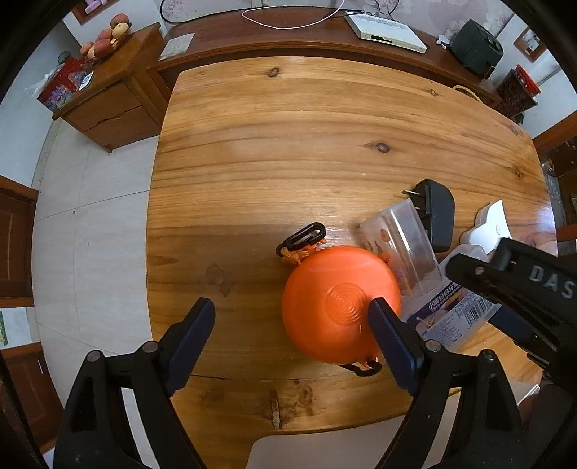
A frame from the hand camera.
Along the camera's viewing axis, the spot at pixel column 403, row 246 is 12.2 centimetres out.
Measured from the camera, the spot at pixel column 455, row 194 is 17.5 centimetres away.
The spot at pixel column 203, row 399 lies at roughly 14.6 centimetres from the camera.
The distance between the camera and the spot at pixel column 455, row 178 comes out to 17.8 centimetres.
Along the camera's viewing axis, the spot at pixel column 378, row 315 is 9.9 centimetres out.
